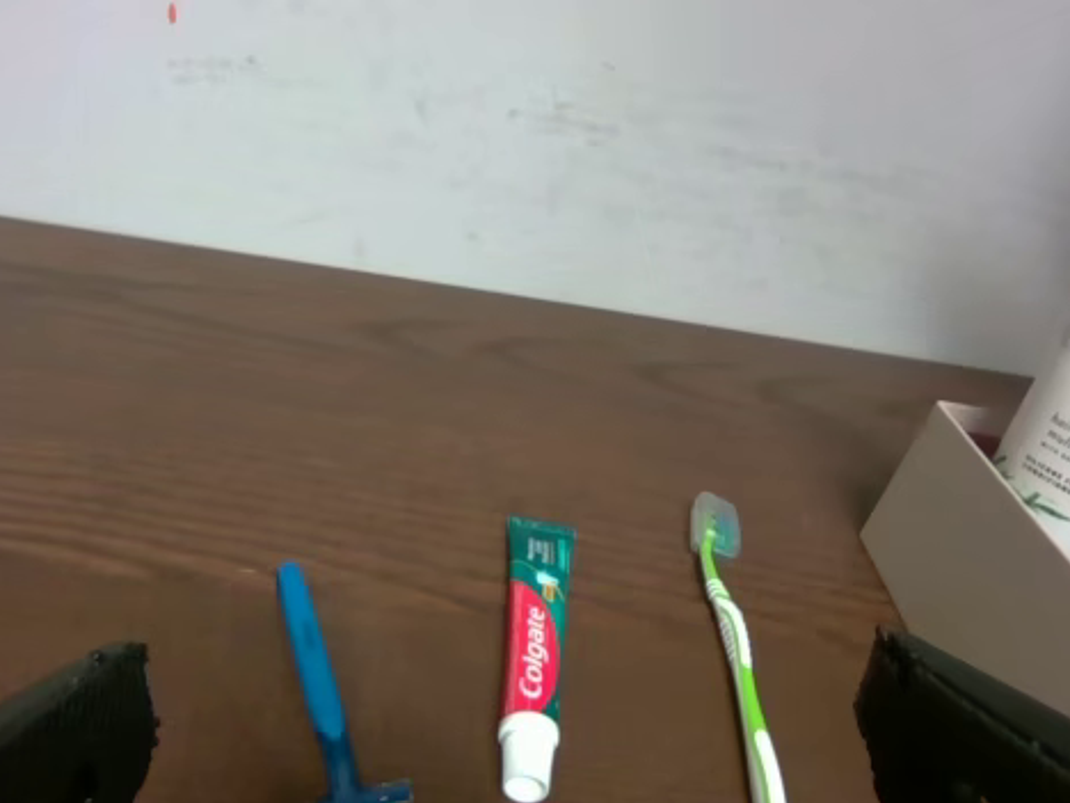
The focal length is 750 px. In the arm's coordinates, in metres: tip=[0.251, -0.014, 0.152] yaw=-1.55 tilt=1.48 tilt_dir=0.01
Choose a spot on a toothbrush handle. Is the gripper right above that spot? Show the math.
Toothbrush handle: pixel (757, 781)
Where the gripper would land: below the image
Error right in the image ≈ 0.130 m
Error up in the image ≈ 0.096 m
Image right, in the arm's axes = (cos(yaw), sin(yaw)) = (cos(-1.55), sin(-1.55)) = (0.021, -1.000)
Image up, in the arm's axes = (-sin(yaw), cos(yaw)) = (1.000, 0.021)
Move = error right × image right + error up × image up = 0.130 × (0.021, -1.000) + 0.096 × (1.000, 0.021) = (0.099, -0.128) m
Target = tip + move = (0.251, -0.014) + (0.099, -0.128) = (0.350, -0.142) m
Distance to move = √(0.099² + (-0.128)²) = 0.162 m
Lined up (within 0.02 m)? 0.162 ≥ 0.02, so no
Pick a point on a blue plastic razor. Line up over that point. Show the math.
Blue plastic razor: pixel (346, 790)
Where the gripper would land: below the image
Error right in the image ≈ -0.016 m
Error up in the image ≈ 0.078 m
Image right, in the arm's axes = (cos(yaw), sin(yaw)) = (cos(-1.55), sin(-1.55)) = (0.021, -1.000)
Image up, in the arm's axes = (-sin(yaw), cos(yaw)) = (1.000, 0.021)
Move = error right × image right + error up × image up = -0.016 × (0.021, -1.000) + 0.078 × (1.000, 0.021) = (0.078, 0.018) m
Target = tip + move = (0.251, -0.014) + (0.078, 0.018) = (0.329, 0.004) m
Distance to move = √(0.078² + 0.018²) = 0.080 m
Already lined up (within 0.02 m)? 0.080 ≥ 0.02, so no
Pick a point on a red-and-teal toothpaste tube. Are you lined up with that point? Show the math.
Red-and-teal toothpaste tube: pixel (540, 541)
Where the gripper would land: below the image
Error right in the image ≈ 0.052 m
Error up in the image ≈ 0.206 m
Image right, in the arm's axes = (cos(yaw), sin(yaw)) = (cos(-1.55), sin(-1.55)) = (0.021, -1.000)
Image up, in the arm's axes = (-sin(yaw), cos(yaw)) = (1.000, 0.021)
Move = error right × image right + error up × image up = 0.052 × (0.021, -1.000) + 0.206 × (1.000, 0.021) = (0.207, -0.048) m
Target = tip + move = (0.251, -0.014) + (0.207, -0.048) = (0.458, -0.062) m
Distance to move = √(0.207² + (-0.048)²) = 0.212 m
Lined up (within 0.02 m)? 0.212 ≥ 0.02, so no
